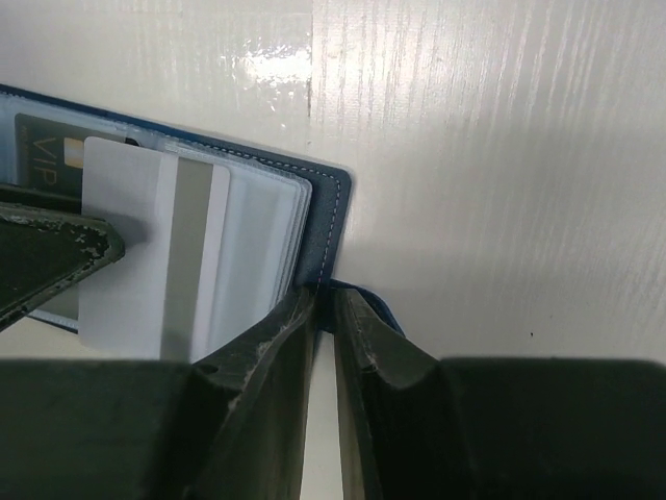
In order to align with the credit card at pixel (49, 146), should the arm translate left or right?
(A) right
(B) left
(B)
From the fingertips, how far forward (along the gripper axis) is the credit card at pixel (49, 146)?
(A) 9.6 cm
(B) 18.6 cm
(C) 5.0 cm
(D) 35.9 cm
(C)
